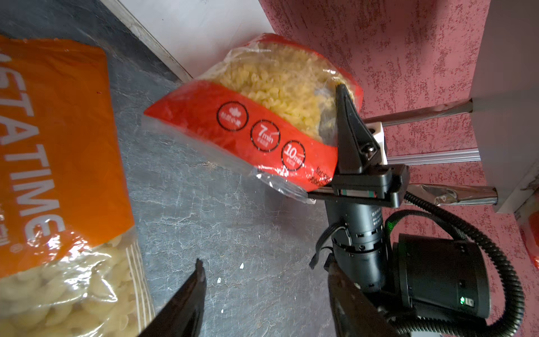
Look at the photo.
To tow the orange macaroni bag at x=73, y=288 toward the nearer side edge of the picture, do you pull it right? no
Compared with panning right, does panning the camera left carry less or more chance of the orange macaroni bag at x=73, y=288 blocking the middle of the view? more
